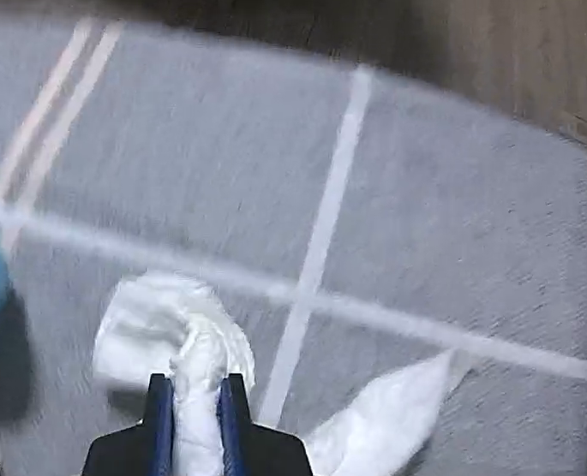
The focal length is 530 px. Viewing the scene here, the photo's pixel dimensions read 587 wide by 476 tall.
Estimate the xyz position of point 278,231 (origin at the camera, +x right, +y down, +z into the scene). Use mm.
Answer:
(-6, -2, 199)

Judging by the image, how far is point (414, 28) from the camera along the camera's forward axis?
575mm

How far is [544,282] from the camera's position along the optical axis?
0.201 m

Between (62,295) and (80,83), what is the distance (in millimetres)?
100

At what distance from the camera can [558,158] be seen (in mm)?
227

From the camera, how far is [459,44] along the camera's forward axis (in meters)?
0.576

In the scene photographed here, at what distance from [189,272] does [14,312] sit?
0.228 ft

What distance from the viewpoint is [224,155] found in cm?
20.9

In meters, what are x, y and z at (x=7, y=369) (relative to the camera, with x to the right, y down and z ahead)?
(-0.104, 0.048, 0.168)

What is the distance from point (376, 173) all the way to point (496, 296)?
6.9cm

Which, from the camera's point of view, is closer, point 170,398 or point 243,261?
point 170,398

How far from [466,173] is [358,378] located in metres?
0.099

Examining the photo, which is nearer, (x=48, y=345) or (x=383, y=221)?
(x=48, y=345)

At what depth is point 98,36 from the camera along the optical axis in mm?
228

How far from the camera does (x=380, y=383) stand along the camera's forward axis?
0.563ft

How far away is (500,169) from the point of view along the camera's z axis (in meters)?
0.220

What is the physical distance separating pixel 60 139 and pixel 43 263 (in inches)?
2.21

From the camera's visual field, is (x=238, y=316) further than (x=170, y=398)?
Yes

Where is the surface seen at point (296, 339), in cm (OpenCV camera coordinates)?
(0.2, 3.6, 18.4)

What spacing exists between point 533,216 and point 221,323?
14.5 centimetres

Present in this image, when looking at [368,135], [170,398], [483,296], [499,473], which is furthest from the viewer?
[368,135]

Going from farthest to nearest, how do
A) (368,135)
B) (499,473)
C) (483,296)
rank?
(368,135), (483,296), (499,473)

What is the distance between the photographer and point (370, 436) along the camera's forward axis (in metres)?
0.157
